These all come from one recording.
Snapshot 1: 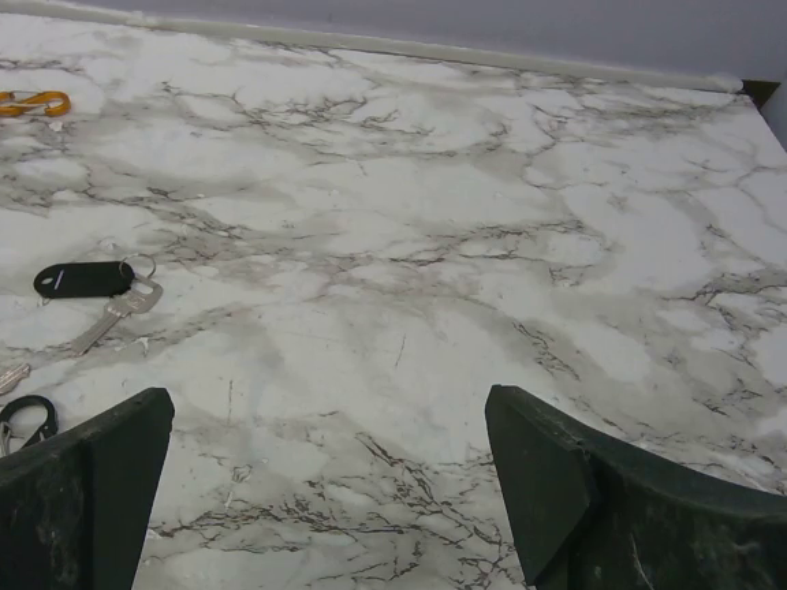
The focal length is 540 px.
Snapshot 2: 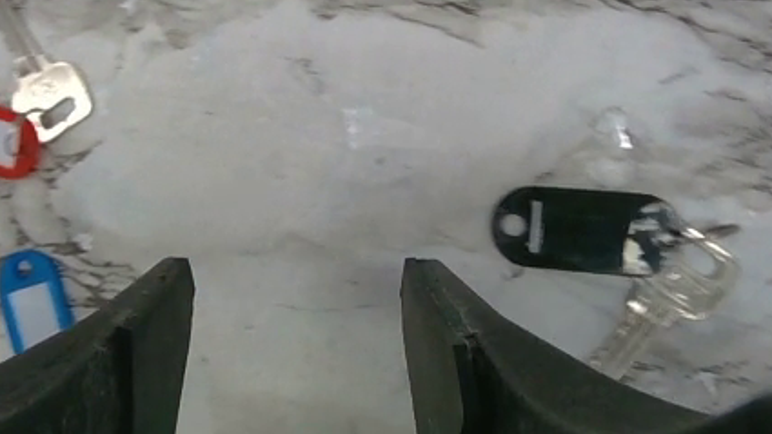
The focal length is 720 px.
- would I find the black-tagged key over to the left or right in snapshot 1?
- left
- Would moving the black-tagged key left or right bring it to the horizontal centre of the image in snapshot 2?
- left
